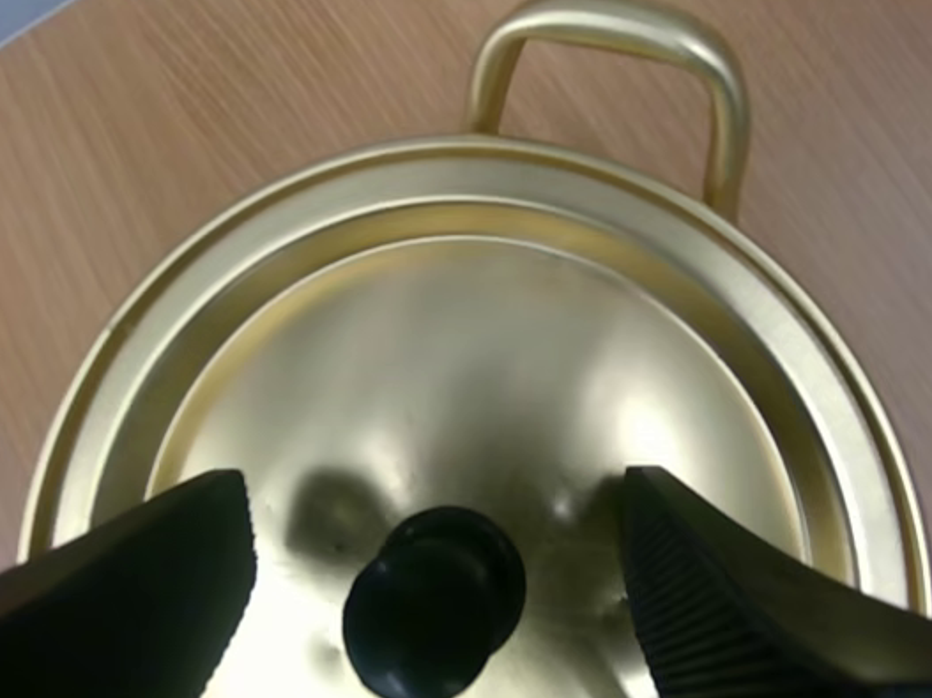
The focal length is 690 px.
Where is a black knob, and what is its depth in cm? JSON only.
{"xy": [434, 603], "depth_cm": 9.8}
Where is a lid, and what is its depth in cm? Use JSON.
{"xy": [481, 320], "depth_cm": 14.1}
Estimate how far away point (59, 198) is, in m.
0.230
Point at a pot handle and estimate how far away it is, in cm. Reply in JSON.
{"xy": [623, 23], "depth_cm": 11.6}
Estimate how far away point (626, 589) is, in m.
0.120
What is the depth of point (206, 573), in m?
0.108
